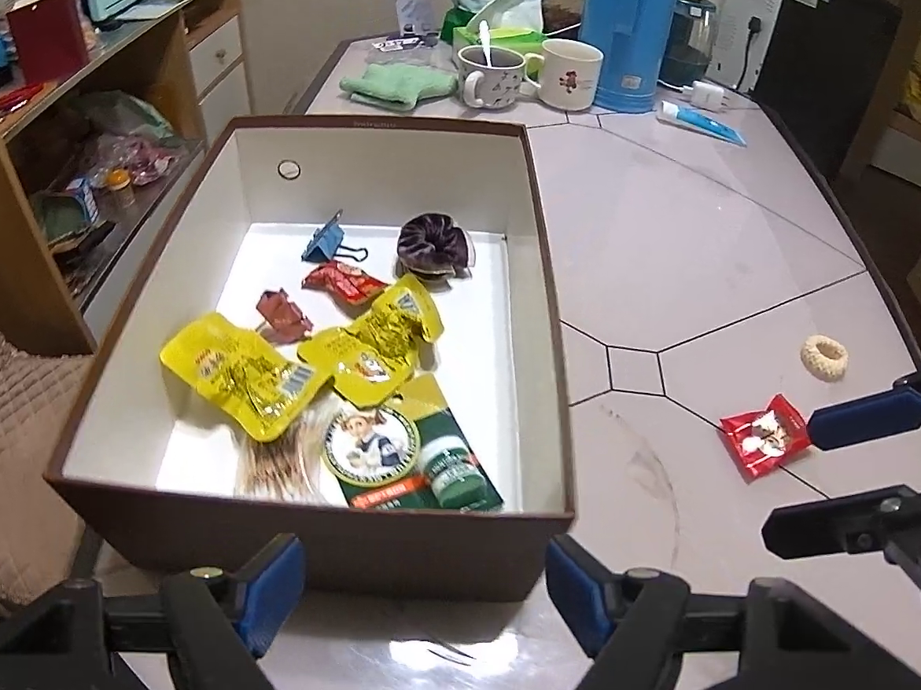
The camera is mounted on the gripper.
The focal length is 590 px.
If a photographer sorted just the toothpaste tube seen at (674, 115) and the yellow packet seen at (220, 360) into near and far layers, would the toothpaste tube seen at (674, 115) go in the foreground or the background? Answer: the background
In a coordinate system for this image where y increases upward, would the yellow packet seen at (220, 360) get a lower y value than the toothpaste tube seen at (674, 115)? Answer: yes
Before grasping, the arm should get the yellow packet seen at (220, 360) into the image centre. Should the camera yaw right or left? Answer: left
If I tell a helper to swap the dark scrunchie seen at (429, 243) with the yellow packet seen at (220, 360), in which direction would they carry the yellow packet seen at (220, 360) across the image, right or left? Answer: right
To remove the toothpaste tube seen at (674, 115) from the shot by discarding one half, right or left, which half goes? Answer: right
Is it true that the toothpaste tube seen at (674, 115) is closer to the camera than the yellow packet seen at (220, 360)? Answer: no
